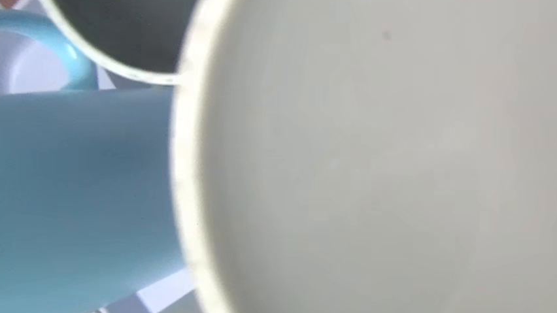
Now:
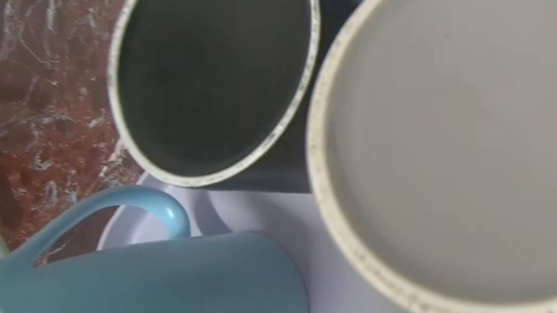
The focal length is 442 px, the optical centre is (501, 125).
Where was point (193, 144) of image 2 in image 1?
[141, 26]
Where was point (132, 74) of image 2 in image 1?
out of view
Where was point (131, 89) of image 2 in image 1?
out of view
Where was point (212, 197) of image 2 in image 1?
hidden
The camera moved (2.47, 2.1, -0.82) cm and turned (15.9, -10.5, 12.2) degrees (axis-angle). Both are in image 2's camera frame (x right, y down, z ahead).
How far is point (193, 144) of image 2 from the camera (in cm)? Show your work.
In image 1: (141, 26)
Lens distortion: small, but non-square pixels can throw off triangulation
Depth ≈ 13.1 cm
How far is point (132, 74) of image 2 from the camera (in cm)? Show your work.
In image 1: out of view, so can't triangulate
Depth ≈ 14.2 cm
